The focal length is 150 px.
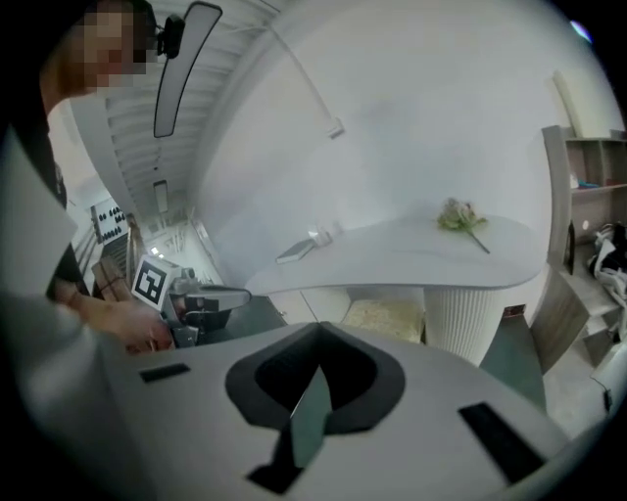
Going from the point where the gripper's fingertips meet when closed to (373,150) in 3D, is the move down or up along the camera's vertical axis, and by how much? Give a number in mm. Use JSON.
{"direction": "up", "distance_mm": 558}

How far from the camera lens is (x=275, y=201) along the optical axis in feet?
3.882

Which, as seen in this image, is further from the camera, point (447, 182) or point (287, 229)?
point (287, 229)

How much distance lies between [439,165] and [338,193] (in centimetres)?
56.1

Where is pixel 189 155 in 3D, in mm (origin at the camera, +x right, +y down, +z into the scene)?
(-2090, -1548, 1757)

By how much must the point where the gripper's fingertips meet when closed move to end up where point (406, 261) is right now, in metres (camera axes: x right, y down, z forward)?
(0.254, -0.017, 0.263)

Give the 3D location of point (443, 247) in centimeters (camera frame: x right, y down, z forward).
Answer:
(35.9, -0.4, 34.3)

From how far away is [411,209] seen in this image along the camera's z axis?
0.678 meters

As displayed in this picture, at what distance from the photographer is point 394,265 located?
379mm

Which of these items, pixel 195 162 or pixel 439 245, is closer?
pixel 439 245

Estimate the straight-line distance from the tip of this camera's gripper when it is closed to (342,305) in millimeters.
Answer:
744

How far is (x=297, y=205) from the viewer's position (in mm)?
1081

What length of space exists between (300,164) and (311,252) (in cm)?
60.4

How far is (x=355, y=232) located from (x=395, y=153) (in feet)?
1.545

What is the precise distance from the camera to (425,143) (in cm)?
50.7

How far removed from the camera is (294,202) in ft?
3.544

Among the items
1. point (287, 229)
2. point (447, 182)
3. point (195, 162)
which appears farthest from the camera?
point (195, 162)

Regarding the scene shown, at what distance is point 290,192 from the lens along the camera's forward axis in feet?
3.480

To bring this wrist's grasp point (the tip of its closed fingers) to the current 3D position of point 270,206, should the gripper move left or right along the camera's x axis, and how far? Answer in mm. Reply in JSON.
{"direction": "left", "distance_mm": 389}

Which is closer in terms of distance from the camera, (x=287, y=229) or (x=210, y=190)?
(x=287, y=229)

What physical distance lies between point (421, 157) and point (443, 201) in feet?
0.776

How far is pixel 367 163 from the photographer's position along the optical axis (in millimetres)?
699

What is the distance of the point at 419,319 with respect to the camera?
544 mm

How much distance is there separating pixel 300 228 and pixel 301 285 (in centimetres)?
72.8

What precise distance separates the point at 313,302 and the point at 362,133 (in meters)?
0.892

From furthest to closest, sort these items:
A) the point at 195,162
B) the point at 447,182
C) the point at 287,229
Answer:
the point at 195,162 > the point at 287,229 > the point at 447,182

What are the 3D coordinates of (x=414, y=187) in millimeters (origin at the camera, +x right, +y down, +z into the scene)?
(490, -304, 626)
